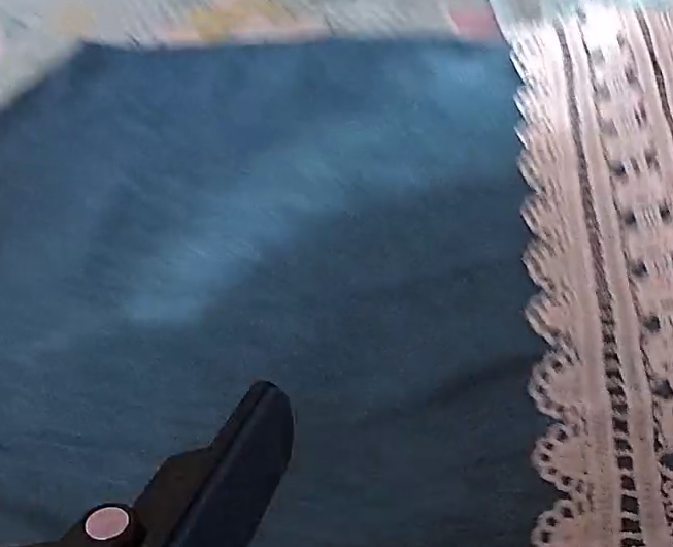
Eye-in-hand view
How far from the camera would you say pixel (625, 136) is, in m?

0.180 m

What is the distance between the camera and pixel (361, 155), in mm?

208 mm

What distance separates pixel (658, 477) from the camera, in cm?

11.6 cm

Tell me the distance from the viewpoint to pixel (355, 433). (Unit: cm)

15.0 cm

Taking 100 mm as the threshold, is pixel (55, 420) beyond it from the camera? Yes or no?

Yes

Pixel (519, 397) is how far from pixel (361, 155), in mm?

101 mm

